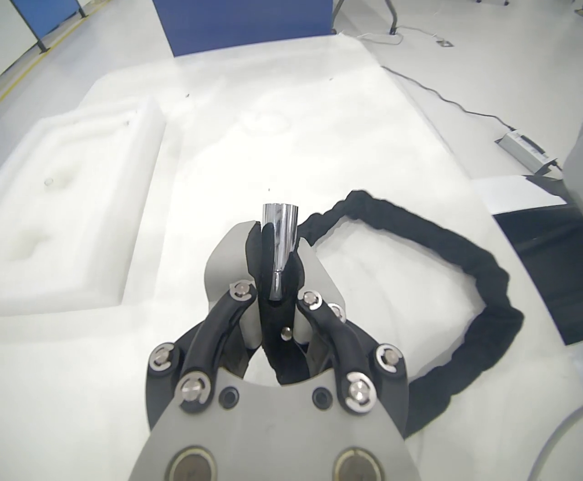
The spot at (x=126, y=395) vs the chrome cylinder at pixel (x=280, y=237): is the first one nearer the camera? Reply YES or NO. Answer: NO
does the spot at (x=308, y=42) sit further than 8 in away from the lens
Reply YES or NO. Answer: YES
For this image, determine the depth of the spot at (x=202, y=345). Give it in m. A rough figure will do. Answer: That's 0.07 m.
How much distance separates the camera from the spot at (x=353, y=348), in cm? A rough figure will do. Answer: 7 cm.
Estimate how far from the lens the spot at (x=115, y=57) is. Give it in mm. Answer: Approximately 2027 mm.
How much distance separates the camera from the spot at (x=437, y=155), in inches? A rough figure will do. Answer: The depth is 10 in.
